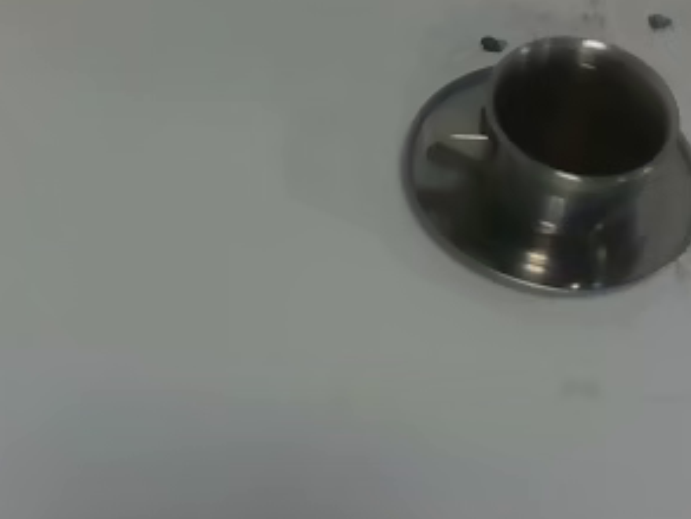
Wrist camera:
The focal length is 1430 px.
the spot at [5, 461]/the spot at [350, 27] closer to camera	the spot at [5, 461]
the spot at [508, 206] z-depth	439mm
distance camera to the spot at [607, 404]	421mm
